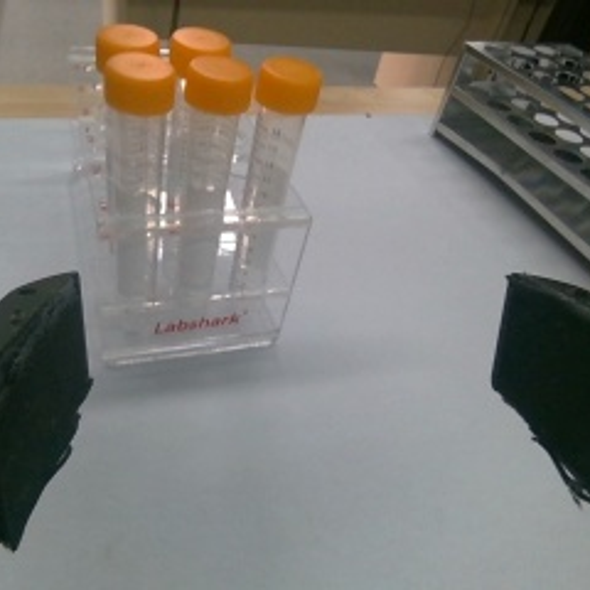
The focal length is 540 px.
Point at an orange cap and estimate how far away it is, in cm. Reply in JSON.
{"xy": [288, 77], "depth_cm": 16.6}
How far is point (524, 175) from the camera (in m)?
0.36
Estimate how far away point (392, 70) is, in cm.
207.7
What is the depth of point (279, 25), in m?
1.49
